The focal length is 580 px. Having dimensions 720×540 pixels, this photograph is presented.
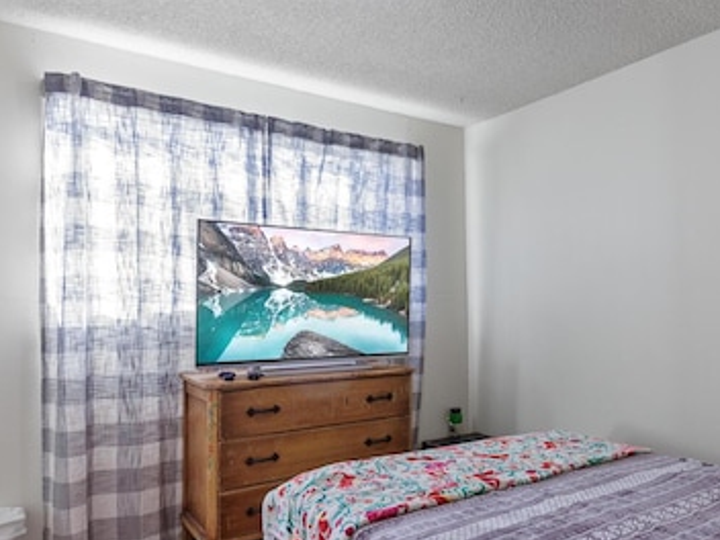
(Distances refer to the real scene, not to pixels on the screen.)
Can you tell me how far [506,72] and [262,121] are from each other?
133 cm

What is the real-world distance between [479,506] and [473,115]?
278 centimetres

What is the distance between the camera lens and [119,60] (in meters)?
3.04

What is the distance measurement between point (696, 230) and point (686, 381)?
0.72 meters

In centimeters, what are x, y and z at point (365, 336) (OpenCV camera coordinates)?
(5, 39, 329)

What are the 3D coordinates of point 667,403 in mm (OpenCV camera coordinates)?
(1507, 652, 2588)

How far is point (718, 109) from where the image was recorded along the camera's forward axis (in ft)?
8.14

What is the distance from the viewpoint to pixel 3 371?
274cm

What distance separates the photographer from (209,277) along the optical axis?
2916 millimetres

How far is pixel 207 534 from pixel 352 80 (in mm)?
2436

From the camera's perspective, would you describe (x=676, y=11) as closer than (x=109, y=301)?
Yes

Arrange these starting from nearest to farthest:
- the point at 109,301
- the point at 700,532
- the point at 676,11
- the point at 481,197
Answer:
the point at 700,532
the point at 676,11
the point at 109,301
the point at 481,197

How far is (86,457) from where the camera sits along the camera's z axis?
2738mm

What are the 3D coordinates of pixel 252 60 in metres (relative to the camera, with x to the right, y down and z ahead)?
(-0.51, -1.04, 3.11)

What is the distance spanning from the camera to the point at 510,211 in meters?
3.63

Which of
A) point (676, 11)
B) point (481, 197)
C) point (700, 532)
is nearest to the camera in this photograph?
point (700, 532)

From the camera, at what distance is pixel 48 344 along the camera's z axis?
274 cm

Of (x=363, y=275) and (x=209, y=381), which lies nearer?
(x=209, y=381)

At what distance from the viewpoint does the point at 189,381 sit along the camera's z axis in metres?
2.87

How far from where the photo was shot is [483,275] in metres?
3.83

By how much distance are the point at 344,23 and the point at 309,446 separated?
197cm

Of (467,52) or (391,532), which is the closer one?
(391,532)

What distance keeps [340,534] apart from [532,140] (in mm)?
2708
